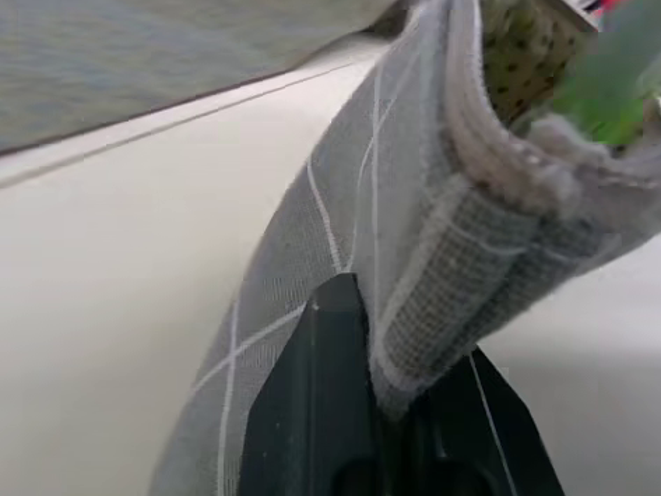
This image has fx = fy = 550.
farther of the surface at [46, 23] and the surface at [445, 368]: the surface at [46, 23]
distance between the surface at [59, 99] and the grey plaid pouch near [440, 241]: 307 millimetres
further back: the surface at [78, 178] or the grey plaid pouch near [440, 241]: the surface at [78, 178]
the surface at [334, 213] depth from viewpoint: 110 millimetres
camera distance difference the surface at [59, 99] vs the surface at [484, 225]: 250 millimetres
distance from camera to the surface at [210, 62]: 377 millimetres
